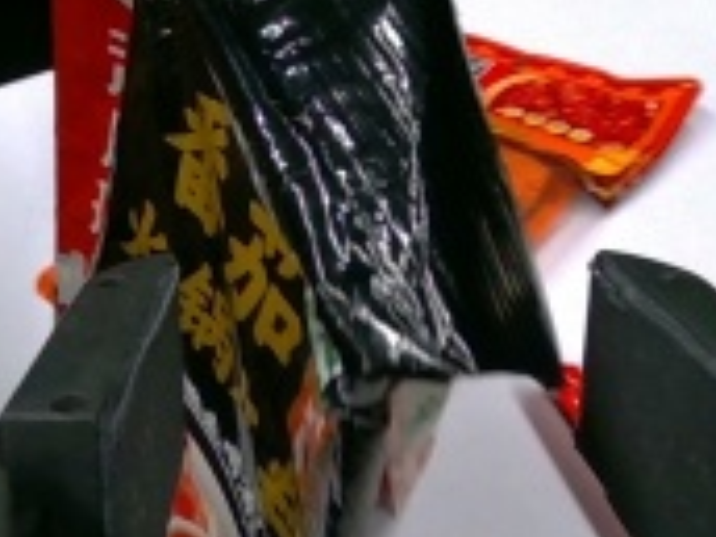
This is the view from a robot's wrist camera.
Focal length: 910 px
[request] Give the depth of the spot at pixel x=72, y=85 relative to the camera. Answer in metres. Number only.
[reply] 0.19
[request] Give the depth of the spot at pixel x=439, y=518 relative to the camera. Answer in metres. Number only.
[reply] 0.29
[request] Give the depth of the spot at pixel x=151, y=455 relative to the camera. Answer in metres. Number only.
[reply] 0.08
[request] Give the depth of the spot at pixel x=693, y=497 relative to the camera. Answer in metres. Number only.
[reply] 0.08
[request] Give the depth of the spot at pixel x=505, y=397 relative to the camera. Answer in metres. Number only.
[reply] 0.32
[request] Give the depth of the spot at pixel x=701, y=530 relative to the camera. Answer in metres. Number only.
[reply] 0.08
